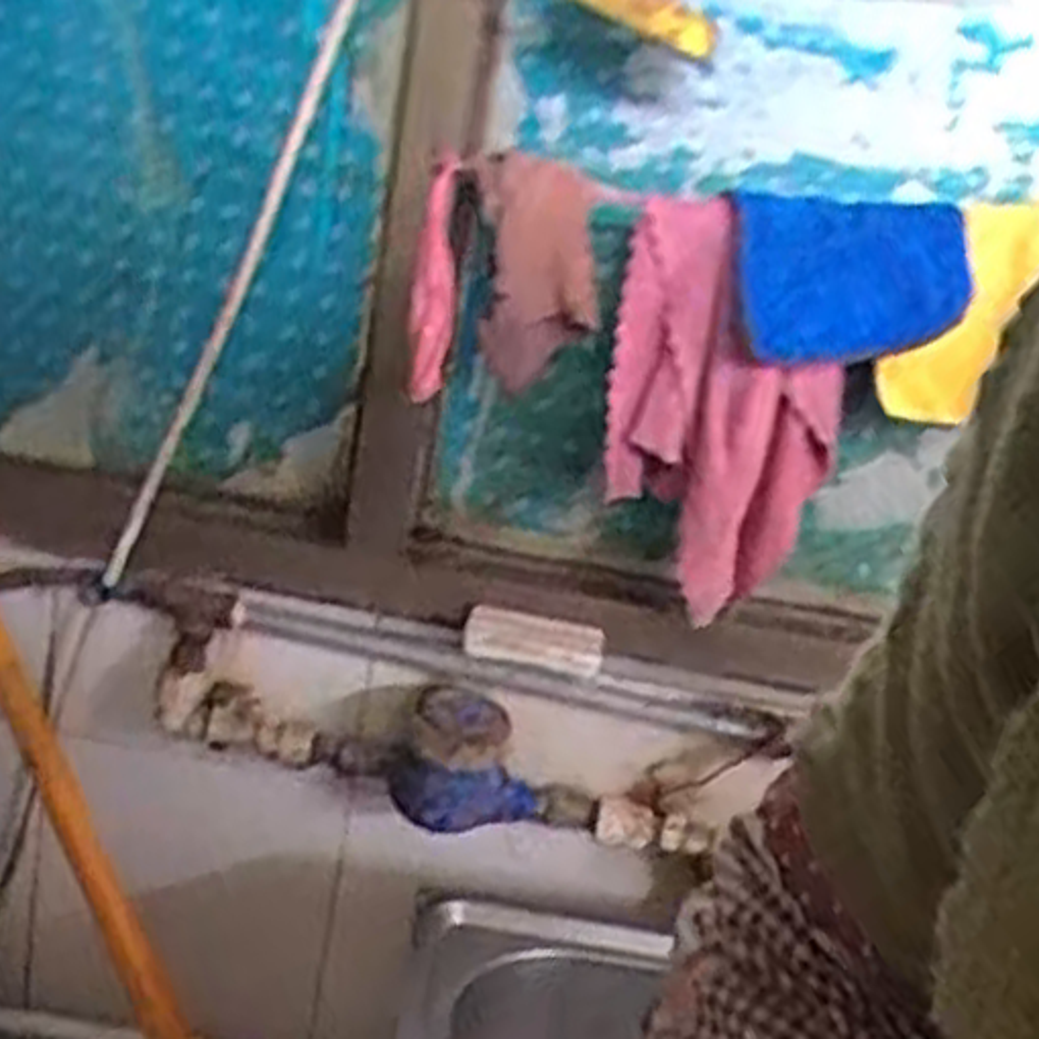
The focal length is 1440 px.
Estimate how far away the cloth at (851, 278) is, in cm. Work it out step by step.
Edge pixels: (734, 275), (972, 275)
Actual size ≈ 17.2 cm
Size in the image = 972 - 734 = 238 px
Distance from the camera = focal length × actual size / size in the image = 1440 × 17.2 / 238 = 104.1 cm
